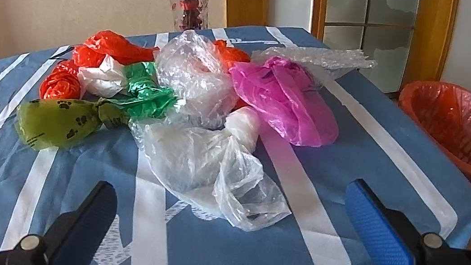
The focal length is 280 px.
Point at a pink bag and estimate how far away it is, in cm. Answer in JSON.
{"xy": [283, 96], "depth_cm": 29.0}
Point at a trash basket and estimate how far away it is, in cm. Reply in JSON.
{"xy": [468, 128], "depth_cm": 42.0}
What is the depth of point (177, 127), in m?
0.270
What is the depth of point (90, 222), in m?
0.082
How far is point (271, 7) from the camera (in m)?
1.033
